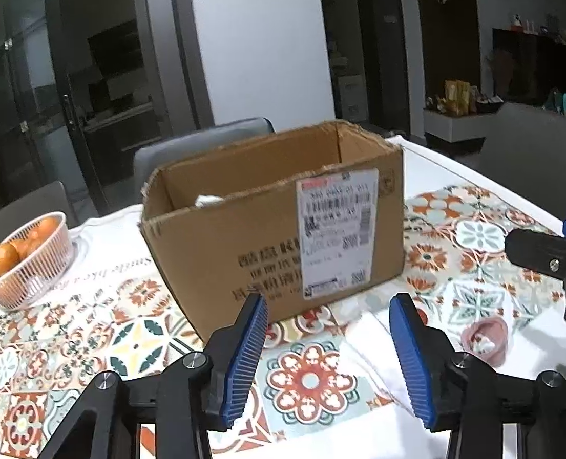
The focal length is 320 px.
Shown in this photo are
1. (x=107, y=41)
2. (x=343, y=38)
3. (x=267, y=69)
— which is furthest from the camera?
(x=343, y=38)

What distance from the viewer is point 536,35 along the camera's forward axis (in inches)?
73.90

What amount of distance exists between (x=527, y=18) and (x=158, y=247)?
3701 millimetres

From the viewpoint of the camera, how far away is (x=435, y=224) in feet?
1.31

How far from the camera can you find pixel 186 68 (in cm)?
126.8

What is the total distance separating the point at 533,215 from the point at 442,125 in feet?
6.86

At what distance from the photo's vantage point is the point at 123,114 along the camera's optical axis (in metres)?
2.89

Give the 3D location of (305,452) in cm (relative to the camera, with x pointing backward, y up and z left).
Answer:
(-19.4, -16.8, -1.0)

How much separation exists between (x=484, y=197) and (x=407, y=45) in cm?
249.6

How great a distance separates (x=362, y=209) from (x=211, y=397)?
226mm

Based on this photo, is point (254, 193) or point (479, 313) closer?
point (254, 193)

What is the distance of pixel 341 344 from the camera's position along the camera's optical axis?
0.28 m

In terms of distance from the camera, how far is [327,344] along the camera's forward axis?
28.0cm

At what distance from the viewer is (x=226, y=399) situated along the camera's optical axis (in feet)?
0.24

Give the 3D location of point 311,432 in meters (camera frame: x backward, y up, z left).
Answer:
(-0.209, -0.158, -0.016)

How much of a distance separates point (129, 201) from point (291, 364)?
111.40 inches

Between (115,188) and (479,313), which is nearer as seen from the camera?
(479,313)

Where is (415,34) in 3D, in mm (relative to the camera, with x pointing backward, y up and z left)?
(-2073, 1626, -1039)

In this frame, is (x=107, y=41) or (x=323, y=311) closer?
(x=323, y=311)

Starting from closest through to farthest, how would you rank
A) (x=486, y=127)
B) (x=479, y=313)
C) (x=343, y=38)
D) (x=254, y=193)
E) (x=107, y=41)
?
1. (x=254, y=193)
2. (x=479, y=313)
3. (x=486, y=127)
4. (x=107, y=41)
5. (x=343, y=38)

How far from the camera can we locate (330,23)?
313.6 cm

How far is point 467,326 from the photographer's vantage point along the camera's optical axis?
252 millimetres

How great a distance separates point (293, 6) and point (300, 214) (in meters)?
1.36
